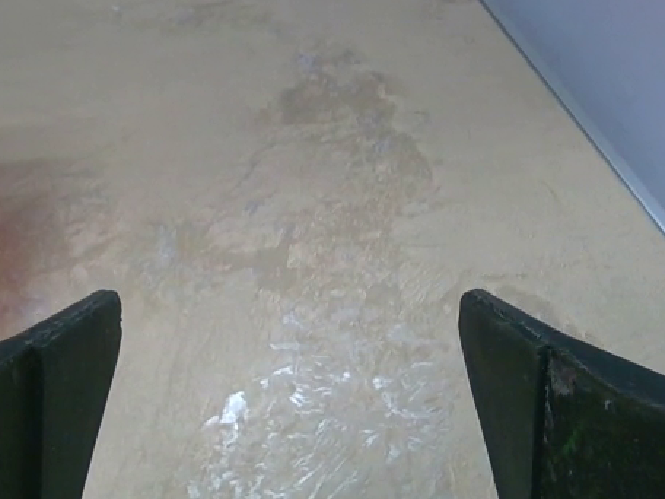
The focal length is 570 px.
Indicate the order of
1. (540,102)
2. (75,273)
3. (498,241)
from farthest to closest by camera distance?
(540,102), (498,241), (75,273)

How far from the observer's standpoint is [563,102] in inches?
16.27

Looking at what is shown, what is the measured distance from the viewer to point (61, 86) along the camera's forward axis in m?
0.390

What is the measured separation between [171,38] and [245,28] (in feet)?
0.189

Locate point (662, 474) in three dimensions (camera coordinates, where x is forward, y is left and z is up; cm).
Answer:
(7.2, -4.0, -2.7)

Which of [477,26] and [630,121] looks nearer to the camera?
[630,121]

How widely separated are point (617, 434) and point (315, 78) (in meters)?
0.355

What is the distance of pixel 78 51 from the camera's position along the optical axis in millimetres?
414

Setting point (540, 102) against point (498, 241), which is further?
point (540, 102)

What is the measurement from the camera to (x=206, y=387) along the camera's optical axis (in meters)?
0.265

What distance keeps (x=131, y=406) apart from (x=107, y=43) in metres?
0.293

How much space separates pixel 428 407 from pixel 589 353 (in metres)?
0.170

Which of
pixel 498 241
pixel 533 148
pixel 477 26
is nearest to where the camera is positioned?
pixel 498 241

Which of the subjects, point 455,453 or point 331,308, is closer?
point 455,453

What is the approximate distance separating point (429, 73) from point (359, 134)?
0.270ft

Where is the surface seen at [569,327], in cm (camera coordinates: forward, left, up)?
(29.2, -11.7, -3.9)

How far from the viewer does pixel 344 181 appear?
0.344 m

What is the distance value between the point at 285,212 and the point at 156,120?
11.8cm

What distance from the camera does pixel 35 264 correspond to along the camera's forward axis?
0.301 meters

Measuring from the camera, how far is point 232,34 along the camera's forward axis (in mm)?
431

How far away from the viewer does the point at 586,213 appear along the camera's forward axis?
336 millimetres

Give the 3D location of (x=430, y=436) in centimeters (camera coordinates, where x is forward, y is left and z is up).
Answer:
(25.6, -4.3, -8.3)

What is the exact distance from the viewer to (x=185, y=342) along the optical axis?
27.8 centimetres
